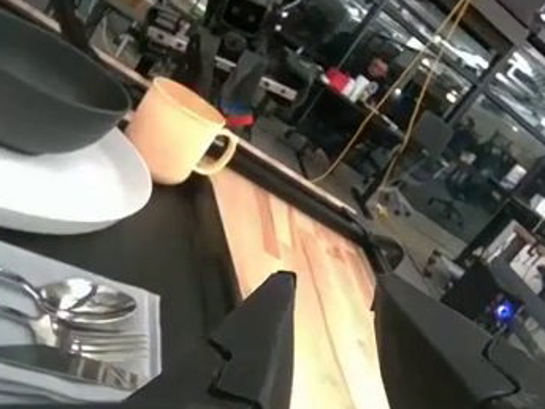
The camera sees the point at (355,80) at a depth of 4241 millimeters.
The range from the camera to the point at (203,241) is 506 millimeters.
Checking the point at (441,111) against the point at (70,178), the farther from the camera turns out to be the point at (441,111).
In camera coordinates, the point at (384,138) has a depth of 4832 millimeters.
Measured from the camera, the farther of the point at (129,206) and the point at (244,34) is the point at (244,34).
